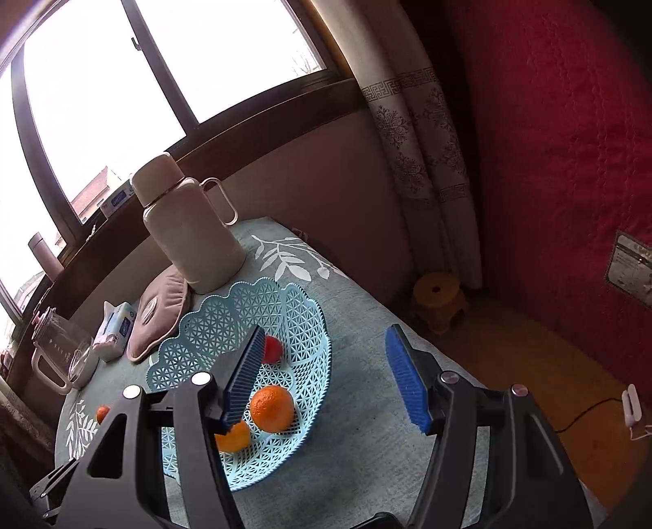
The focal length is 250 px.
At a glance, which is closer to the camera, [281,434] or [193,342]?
[281,434]

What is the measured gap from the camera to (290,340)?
0.238m

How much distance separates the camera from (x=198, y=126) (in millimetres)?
590

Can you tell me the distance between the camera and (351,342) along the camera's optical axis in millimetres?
220

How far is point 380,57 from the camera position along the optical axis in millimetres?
509

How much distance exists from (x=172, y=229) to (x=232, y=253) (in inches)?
4.49

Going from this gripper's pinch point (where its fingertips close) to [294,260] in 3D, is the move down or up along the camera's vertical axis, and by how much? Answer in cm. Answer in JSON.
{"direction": "up", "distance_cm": 4.6}

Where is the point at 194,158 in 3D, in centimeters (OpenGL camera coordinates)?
(-33.1, 27.9, -53.7)

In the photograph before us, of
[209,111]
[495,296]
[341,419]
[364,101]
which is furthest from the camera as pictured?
[495,296]

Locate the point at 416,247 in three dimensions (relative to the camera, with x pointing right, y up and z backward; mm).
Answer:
(378, 79, -972)

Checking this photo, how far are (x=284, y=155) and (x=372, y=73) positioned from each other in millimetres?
364

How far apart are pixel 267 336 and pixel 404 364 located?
17.3cm

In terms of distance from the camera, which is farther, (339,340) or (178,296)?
(178,296)

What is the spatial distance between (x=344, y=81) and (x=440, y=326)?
3.165 ft

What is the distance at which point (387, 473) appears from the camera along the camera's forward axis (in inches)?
4.59

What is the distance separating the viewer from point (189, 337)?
0.851ft

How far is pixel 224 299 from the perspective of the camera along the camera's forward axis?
27.2 cm

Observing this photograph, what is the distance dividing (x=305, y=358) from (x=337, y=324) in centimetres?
4.9

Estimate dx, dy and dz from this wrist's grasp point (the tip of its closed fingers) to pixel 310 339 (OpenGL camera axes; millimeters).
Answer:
(-12, -28, -85)

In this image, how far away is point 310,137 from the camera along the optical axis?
668 millimetres

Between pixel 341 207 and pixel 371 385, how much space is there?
687 millimetres

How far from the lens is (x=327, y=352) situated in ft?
0.531

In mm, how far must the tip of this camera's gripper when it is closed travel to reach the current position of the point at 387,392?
83

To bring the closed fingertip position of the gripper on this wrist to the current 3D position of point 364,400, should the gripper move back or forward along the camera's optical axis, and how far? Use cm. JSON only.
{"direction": "forward", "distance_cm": 4.1}

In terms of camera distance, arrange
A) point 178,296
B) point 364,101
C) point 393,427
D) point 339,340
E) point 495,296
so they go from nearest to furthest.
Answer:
point 393,427 < point 339,340 < point 178,296 < point 364,101 < point 495,296

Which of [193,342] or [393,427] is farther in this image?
[193,342]

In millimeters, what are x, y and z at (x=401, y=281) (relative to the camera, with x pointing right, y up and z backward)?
(344, -63, -1066)
